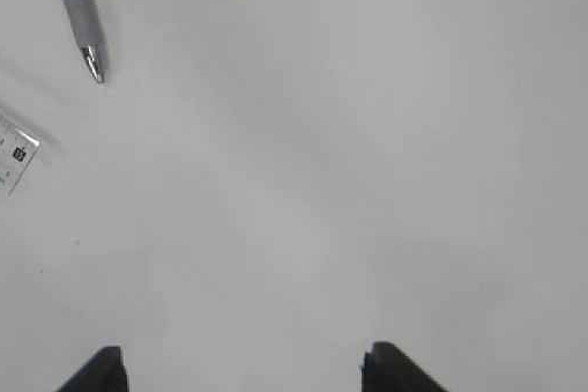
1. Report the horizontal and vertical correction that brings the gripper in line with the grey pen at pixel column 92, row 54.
Slide 6.3 centimeters left and 4.4 centimeters up.
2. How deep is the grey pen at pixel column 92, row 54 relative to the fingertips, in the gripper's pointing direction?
I'd say 16.7 centimeters.
